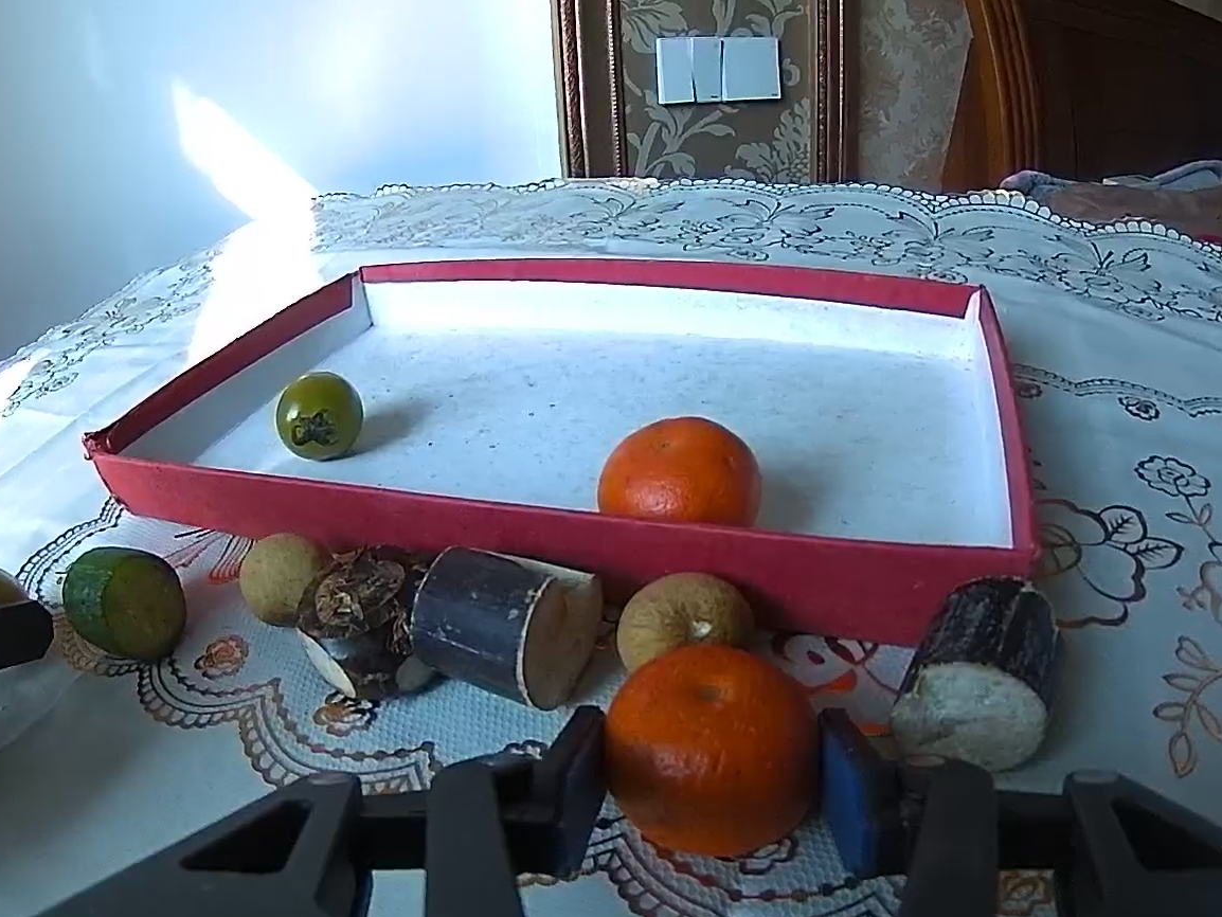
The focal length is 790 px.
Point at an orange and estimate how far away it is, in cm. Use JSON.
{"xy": [706, 731], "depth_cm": 12.1}
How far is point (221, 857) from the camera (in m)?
0.068
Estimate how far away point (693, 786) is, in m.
0.117
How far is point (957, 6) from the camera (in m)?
1.014
